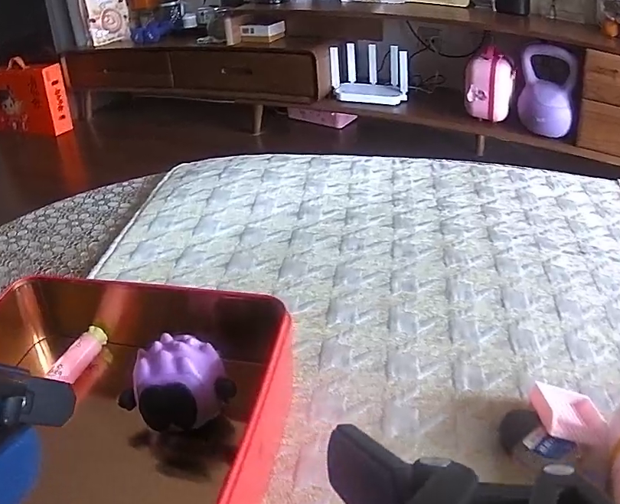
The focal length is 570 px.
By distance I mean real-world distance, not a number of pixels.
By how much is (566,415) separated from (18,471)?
28.7 centimetres

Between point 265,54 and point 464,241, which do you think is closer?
point 464,241

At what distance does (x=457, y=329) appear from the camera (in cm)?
38.8

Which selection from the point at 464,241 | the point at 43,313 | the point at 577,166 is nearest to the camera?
the point at 43,313

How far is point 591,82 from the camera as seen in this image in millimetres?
1440

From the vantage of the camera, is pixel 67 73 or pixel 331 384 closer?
pixel 331 384

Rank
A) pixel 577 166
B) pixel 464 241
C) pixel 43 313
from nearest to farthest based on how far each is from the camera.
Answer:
pixel 43 313, pixel 464 241, pixel 577 166

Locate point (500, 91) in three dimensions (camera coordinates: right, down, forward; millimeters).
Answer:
(589, -479, 1609)

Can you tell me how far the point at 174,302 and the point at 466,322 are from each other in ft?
0.668

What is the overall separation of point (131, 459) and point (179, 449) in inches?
1.11

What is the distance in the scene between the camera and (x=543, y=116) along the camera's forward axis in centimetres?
156.2

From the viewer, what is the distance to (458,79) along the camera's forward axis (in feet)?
6.202

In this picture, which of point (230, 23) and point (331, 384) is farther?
point (230, 23)

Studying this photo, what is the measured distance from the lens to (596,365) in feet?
1.158

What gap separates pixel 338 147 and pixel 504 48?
673mm

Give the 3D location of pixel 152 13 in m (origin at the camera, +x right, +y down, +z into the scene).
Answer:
(-0.612, -1.010, 2.179)

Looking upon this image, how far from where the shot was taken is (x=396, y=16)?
5.386ft

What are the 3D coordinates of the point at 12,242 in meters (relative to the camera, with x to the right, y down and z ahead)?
(-0.296, -0.013, 0.519)

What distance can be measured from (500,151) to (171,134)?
1195mm

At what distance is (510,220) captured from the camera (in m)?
0.519

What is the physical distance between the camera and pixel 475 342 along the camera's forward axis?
0.376m

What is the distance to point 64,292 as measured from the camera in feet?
1.121

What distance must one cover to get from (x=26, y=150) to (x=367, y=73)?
1.396m
